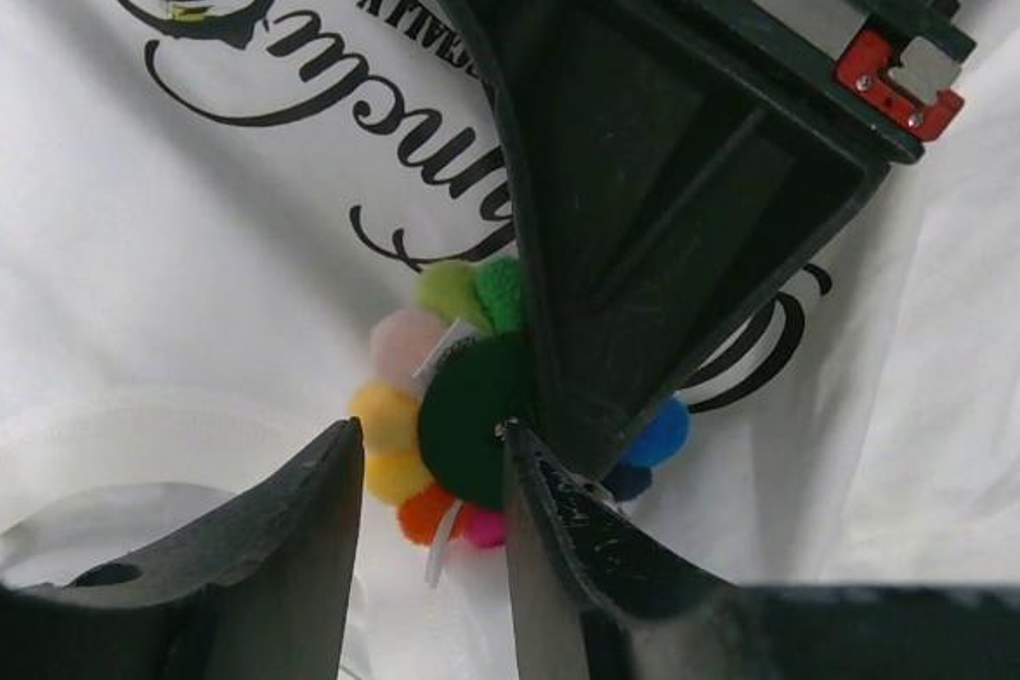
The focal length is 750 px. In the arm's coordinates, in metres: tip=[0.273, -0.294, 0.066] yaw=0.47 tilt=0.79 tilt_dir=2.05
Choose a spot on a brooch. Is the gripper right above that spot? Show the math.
Brooch: at (474, 420)
Where the gripper would land: (434, 433)
Offset right in the image ≈ 0.008 m
Offset up in the image ≈ 0.003 m
Image right, in the arm's axes = (cos(yaw), sin(yaw)) = (cos(0.47), sin(0.47)) = (0.892, 0.453)
Image up, in the arm's axes = (-sin(yaw), cos(yaw)) = (-0.453, 0.892)
Move = offset right × image right + offset up × image up = 0.008 × (0.892, 0.453) + 0.003 × (-0.453, 0.892) = (0.006, 0.006) m
New position = tip + move = (0.273, -0.294) + (0.006, 0.006) = (0.279, -0.288) m
Distance to move = √(0.006² + 0.006²) = 0.008 m
Lined up (within 0.02 m)? 0.008 < 0.02, so yes
